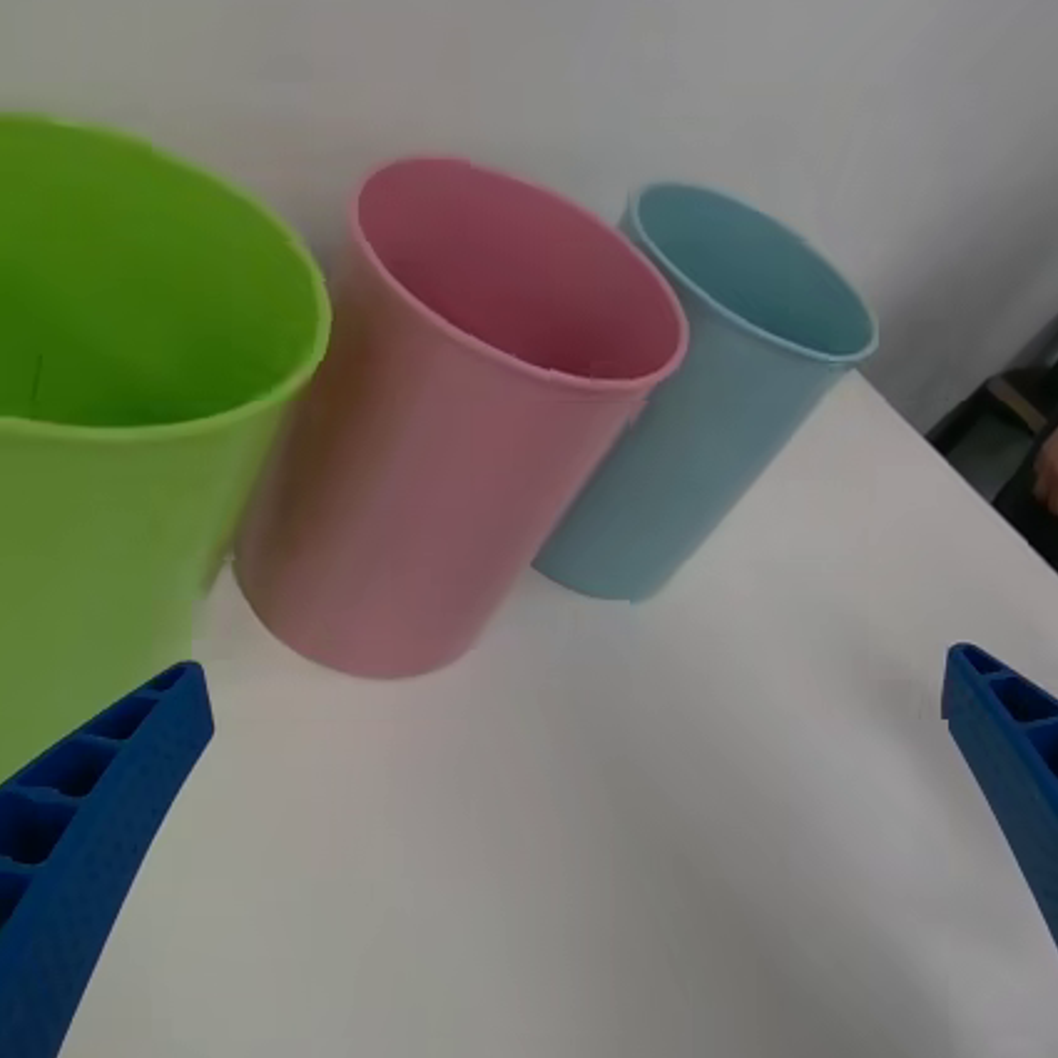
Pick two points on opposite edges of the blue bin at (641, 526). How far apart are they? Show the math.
Real size ≈ 23.0 cm
Opposite edges: (676, 570), (766, 215)
Size in pixels = √((766 - 676)² + (570 - 215)²) = 366 px
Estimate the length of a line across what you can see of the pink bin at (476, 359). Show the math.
Real size ≈ 26.1 cm
Opposite edges: (383, 676), (548, 193)
Size in pixels = √((548 - 383)² + (676 - 193)²) = 510 px
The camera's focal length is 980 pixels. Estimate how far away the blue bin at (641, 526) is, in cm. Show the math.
Depth = focal length × real size / size in pixels = 980 × 23.0 / 366 = 61.6 cm
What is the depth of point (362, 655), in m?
0.490
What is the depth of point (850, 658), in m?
0.686
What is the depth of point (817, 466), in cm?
86.4
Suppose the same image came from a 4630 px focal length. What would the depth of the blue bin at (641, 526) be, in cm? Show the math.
Depth = focal length × real size / size in pixels = 4630 × 23.0 / 366 = 291.0 cm
